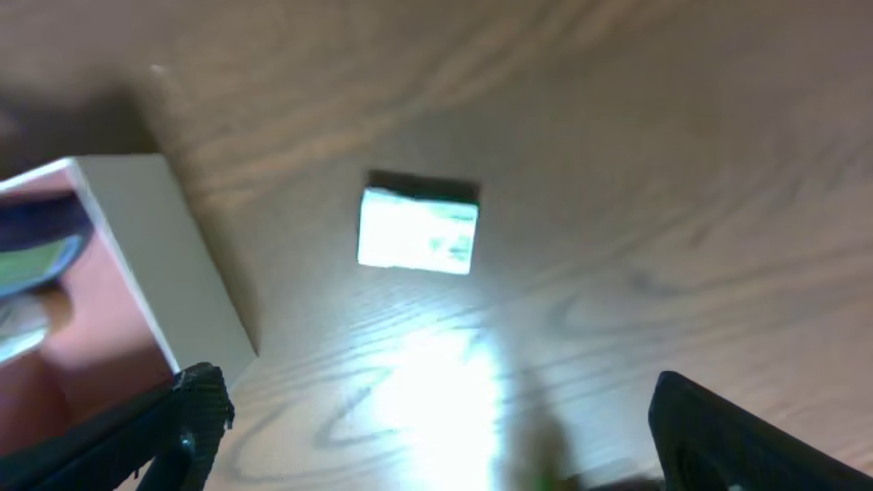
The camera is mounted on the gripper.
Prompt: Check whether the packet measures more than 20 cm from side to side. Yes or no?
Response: no

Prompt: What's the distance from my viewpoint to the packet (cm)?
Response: roughly 32.6 cm

